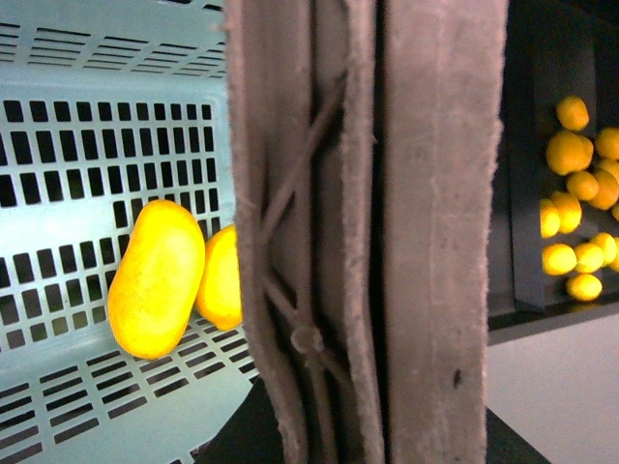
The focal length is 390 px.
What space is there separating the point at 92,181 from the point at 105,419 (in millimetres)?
166

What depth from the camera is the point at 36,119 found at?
0.847 feet

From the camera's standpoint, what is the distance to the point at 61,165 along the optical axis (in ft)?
0.89

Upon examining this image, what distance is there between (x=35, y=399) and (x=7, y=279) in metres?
0.09

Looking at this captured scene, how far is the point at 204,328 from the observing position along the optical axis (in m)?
0.33

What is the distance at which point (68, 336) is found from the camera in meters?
0.30

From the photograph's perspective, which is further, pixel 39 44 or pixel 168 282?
pixel 168 282

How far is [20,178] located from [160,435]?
195mm

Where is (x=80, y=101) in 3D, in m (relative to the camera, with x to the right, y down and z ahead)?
(-0.161, -0.096, 0.270)

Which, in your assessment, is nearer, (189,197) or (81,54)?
(81,54)

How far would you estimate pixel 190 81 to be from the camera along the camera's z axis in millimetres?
305

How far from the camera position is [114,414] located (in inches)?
9.88

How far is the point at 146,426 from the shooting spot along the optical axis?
24.2 centimetres

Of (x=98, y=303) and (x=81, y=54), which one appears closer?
(x=81, y=54)

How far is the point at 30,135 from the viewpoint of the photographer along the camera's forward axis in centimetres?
25.9

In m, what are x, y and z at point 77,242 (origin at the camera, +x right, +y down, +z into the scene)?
(-0.172, 0.004, 0.285)

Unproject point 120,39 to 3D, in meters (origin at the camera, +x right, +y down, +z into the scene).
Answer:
(-0.098, -0.102, 0.197)

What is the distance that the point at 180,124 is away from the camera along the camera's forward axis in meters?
0.31

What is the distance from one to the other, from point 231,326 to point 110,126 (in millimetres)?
179

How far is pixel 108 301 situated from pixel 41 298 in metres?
0.05

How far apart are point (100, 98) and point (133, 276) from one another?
13.1 cm
